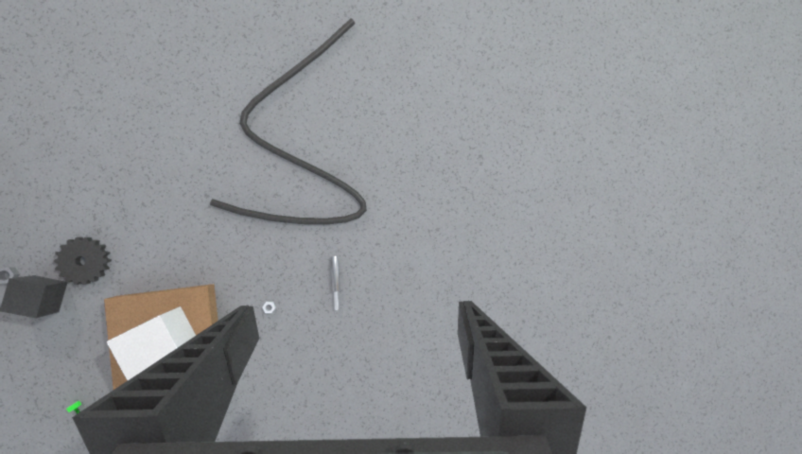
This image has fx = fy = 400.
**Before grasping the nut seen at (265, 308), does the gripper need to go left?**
yes

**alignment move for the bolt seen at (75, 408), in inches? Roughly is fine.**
left by 10 inches; down by 7 inches

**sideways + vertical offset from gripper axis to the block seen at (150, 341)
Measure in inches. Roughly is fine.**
left by 7 inches; down by 4 inches

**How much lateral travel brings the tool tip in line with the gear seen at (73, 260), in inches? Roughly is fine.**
left by 10 inches

